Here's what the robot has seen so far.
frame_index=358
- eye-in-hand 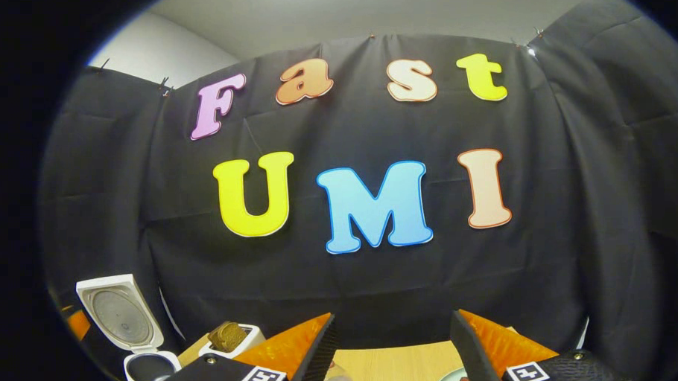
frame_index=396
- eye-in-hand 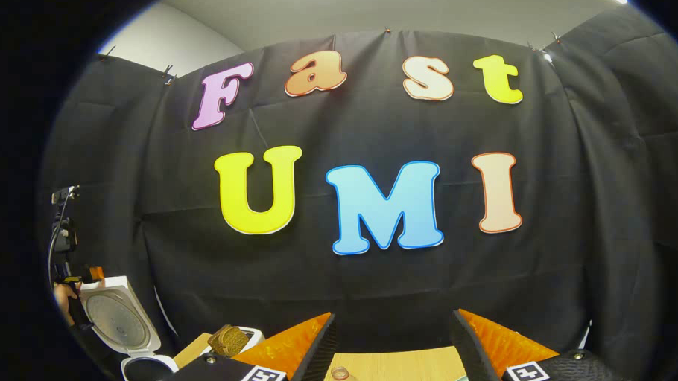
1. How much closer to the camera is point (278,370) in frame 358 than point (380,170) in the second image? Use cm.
65.1 centimetres.
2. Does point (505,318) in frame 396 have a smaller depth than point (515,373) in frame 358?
No.
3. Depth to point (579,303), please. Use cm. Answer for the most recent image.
Approximately 41.0 centimetres.
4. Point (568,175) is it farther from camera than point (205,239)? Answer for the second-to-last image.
No.
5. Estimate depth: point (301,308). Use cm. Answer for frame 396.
Approximately 70.1 centimetres.
